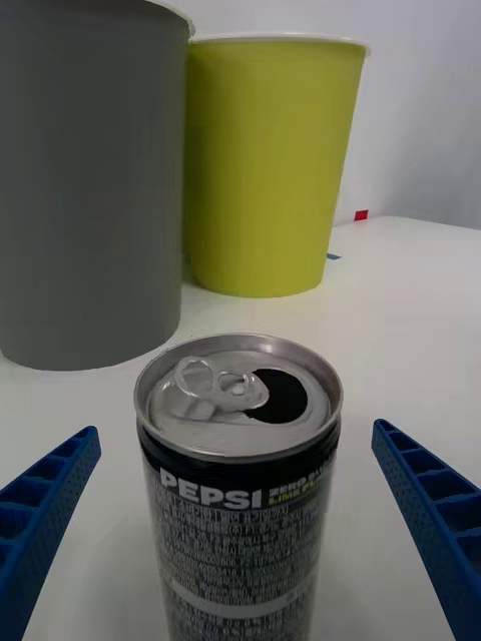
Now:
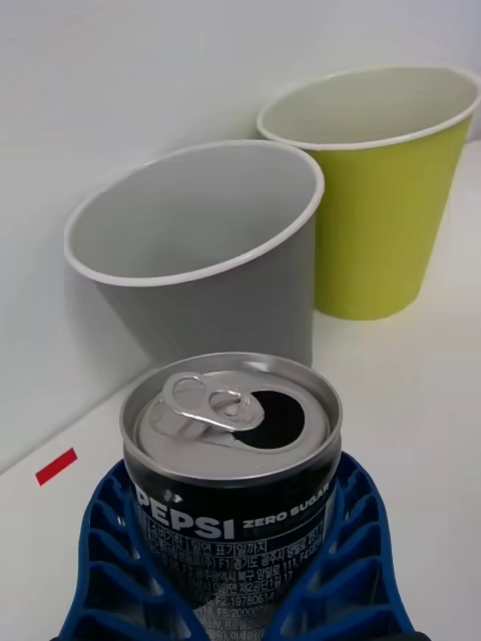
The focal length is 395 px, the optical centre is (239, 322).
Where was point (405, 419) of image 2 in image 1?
hidden
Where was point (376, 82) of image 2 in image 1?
hidden
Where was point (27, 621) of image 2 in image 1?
out of view
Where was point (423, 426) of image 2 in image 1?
hidden
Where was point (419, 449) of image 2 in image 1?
hidden
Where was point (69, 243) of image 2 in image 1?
out of view
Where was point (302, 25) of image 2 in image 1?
[220, 8]
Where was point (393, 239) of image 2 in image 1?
[286, 177]
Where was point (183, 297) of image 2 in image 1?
out of view
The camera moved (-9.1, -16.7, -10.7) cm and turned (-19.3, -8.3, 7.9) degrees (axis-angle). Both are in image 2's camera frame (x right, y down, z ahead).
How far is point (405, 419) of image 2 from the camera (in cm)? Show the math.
In image 1: hidden, so can't triangulate
Estimated depth ≈ 38.4 cm
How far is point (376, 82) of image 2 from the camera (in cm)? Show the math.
In image 1: hidden, so can't triangulate
Estimated depth ≈ 44.8 cm
